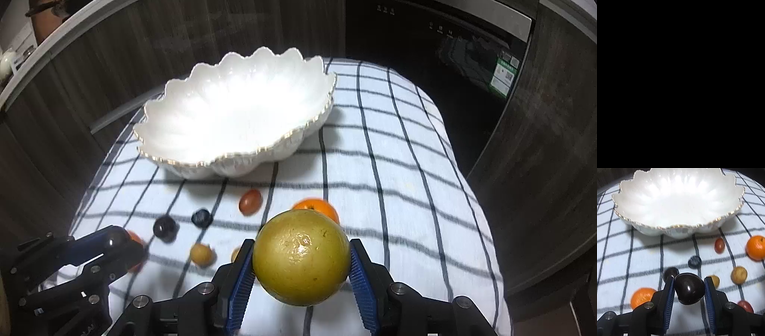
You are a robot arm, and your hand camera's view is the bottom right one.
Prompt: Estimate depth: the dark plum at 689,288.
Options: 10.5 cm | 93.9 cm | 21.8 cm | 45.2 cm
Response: 10.5 cm

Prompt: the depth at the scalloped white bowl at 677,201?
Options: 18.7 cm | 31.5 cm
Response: 31.5 cm

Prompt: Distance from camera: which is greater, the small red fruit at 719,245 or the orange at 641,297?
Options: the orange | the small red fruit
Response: the small red fruit

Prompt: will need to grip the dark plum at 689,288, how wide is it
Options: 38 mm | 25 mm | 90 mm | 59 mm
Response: 25 mm

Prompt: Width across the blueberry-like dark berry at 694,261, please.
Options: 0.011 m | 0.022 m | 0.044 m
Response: 0.022 m

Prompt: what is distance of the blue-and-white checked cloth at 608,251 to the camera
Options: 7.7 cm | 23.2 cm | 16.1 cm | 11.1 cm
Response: 23.2 cm

